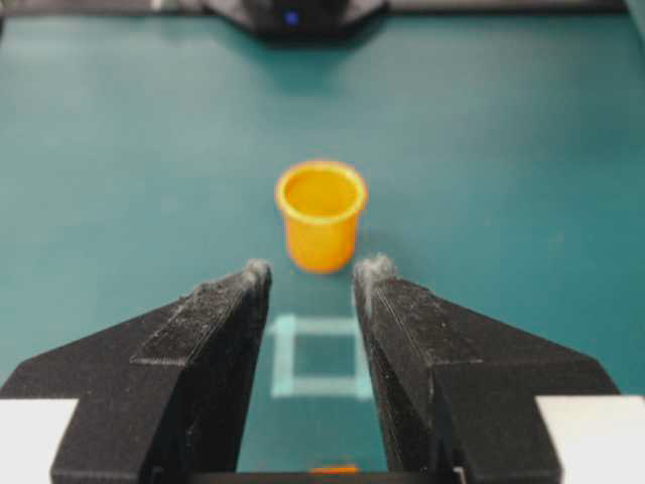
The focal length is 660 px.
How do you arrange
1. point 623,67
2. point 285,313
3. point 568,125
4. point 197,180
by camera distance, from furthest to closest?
point 623,67
point 568,125
point 197,180
point 285,313

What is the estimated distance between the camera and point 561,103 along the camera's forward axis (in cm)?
62.2

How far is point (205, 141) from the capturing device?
0.575 metres

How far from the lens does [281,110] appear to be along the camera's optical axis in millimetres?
608

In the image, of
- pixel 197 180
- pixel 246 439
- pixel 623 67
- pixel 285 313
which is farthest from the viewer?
pixel 623 67

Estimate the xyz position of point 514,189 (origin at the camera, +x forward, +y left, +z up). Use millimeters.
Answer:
(540, -161, 51)

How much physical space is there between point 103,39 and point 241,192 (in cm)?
28.5

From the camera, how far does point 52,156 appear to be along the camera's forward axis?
55.8 centimetres

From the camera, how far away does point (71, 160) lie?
55.5 cm

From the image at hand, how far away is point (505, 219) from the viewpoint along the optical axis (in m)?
0.516

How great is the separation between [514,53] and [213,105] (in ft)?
1.042

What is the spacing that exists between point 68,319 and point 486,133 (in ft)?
1.256

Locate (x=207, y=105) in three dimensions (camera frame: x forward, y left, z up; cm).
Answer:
(61.1, 10.4, 13.6)

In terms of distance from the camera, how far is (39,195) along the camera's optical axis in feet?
1.728

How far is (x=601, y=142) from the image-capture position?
22.94 inches

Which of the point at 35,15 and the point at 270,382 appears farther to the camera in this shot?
the point at 35,15

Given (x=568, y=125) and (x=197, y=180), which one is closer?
(x=197, y=180)

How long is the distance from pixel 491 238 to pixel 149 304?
0.258 metres

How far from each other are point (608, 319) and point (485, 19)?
1.350ft

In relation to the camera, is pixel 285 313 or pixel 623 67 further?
pixel 623 67

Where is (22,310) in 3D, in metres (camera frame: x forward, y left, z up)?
(0.449, 0.203, -0.040)

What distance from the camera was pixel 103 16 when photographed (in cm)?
72.0

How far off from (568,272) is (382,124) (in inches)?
8.48
